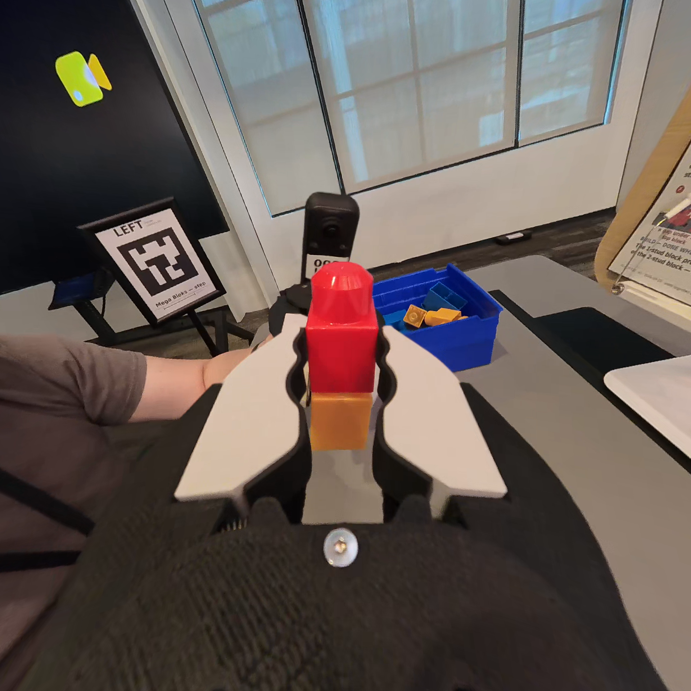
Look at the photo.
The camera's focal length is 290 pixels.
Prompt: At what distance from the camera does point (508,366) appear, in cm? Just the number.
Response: 44.6

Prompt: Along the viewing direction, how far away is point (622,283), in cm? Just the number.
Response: 30.2

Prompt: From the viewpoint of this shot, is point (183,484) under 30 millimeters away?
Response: nope

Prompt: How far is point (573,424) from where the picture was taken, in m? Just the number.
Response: 0.344

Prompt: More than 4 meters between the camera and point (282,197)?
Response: nope

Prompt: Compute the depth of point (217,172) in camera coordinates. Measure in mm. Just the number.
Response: 2328

